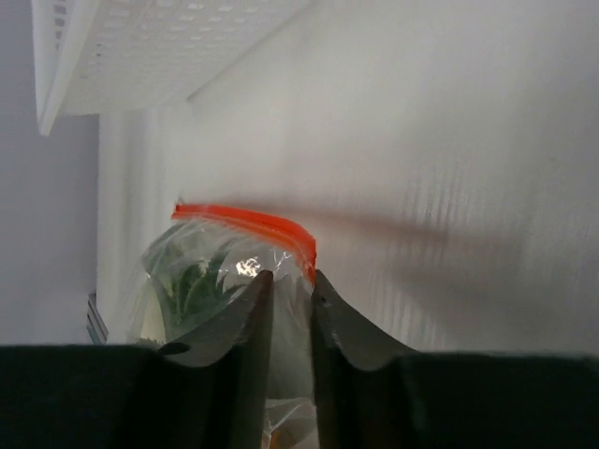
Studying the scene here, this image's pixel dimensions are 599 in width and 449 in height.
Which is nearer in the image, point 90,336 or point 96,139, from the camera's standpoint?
point 96,139

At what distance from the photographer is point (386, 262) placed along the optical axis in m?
0.15

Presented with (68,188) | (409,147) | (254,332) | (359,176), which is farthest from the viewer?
(68,188)

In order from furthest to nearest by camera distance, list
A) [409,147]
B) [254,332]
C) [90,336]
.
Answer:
1. [90,336]
2. [409,147]
3. [254,332]

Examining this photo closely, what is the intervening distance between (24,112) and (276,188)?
631 mm

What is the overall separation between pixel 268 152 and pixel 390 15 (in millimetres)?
100

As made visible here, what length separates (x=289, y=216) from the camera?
20.3 cm

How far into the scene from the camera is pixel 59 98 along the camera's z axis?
0.668ft

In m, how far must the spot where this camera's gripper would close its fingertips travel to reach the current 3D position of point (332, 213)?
0.04

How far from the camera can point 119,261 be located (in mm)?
531

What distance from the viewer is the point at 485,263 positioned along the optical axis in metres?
0.12

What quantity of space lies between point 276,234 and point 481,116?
9.9 centimetres

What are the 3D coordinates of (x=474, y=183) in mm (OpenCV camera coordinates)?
(59, -15, 122)

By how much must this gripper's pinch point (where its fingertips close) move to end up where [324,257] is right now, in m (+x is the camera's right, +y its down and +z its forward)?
(0.016, -0.005, 0.033)

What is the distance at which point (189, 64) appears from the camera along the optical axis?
0.22 m

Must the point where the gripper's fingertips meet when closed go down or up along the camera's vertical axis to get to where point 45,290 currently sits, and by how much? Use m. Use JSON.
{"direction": "down", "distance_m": 0.100}

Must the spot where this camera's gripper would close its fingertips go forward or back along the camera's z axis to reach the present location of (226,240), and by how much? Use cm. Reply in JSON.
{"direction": "forward", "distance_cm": 5.1}

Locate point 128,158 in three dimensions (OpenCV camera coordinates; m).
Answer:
(-0.223, -0.090, 0.476)

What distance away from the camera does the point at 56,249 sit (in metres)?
0.69

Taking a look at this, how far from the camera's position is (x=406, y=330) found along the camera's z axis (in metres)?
0.14

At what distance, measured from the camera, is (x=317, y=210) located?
186mm

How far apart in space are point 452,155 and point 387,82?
0.143ft

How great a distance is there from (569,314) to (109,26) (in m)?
0.18

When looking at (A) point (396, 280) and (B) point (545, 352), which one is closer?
(B) point (545, 352)

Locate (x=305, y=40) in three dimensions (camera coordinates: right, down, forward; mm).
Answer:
(3, -97, 190)

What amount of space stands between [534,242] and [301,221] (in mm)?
111

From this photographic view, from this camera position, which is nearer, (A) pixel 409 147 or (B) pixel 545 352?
(B) pixel 545 352
